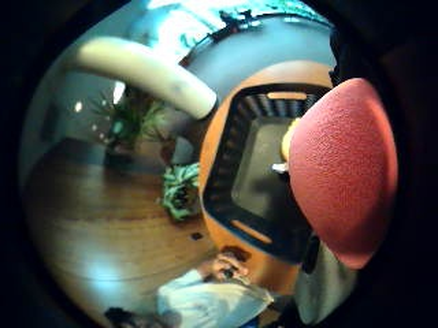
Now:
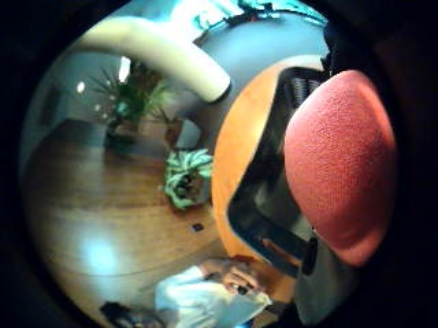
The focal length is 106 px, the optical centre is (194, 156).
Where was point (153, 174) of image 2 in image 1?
[152, 189]
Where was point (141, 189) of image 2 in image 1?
[141, 203]
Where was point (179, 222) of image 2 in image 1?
[179, 232]
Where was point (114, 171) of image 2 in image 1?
[114, 187]
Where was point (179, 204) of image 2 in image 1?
[177, 214]
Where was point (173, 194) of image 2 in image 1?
[170, 206]
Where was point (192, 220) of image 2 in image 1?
[191, 230]
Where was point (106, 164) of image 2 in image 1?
[106, 181]
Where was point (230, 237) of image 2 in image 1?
[216, 230]
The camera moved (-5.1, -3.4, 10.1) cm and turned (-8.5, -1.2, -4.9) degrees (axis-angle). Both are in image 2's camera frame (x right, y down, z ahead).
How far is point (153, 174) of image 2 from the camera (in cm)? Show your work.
In image 1: (152, 189)
Lens distortion: small
With the camera's turn undone = (152, 189) rotated by (8.5, 1.2, 4.9) degrees = (154, 169)
Shift in y = 169 - 174 = -5 px, too small to triangulate
Depth by eye: about 153.2 cm
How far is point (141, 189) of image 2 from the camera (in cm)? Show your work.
In image 1: (141, 203)
Lens distortion: too large to triangulate
Depth by eye: about 112.3 cm
